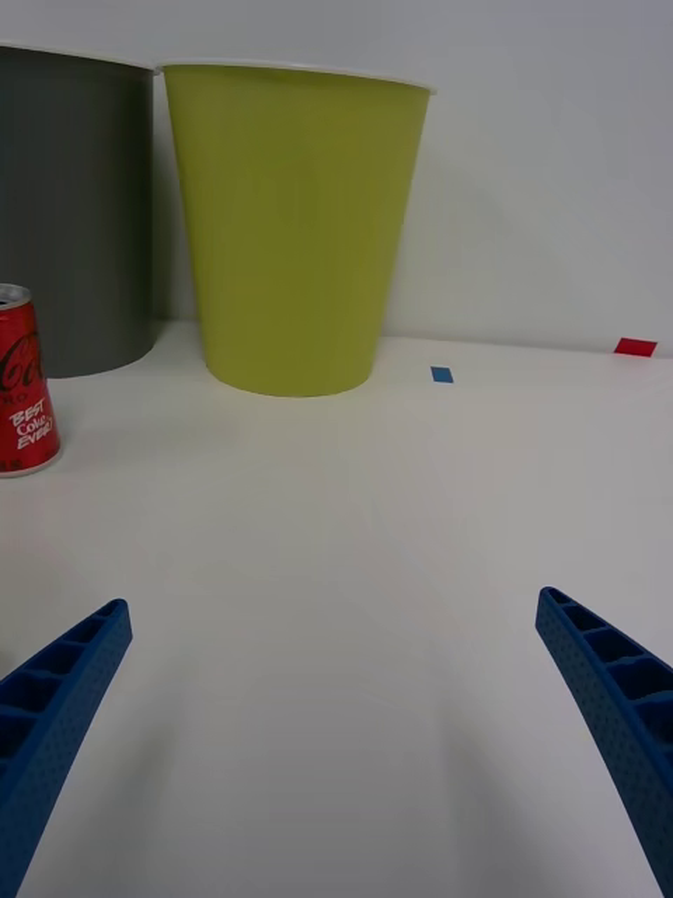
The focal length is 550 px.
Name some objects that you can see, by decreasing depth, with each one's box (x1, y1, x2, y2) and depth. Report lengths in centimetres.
1. red tape piece: [614, 338, 658, 358], 63.3 cm
2. blue tape piece: [430, 366, 454, 383], 53.0 cm
3. dark gray bin: [0, 46, 153, 377], 37.4 cm
4. yellow-green bin: [161, 62, 432, 396], 36.6 cm

